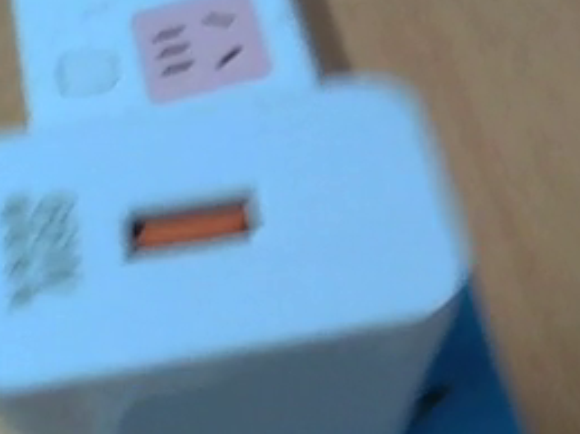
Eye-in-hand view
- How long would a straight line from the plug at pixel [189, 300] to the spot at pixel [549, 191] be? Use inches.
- 7.3 inches
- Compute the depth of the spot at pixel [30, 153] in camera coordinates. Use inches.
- 3.5 inches
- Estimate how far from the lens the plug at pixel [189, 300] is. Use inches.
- 3.2 inches
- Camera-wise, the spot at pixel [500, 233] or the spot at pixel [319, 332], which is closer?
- The spot at pixel [319, 332]
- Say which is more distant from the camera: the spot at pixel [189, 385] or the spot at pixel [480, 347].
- The spot at pixel [480, 347]
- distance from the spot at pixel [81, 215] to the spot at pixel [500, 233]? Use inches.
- 6.9 inches
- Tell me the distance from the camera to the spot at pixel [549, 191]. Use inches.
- 9.8 inches
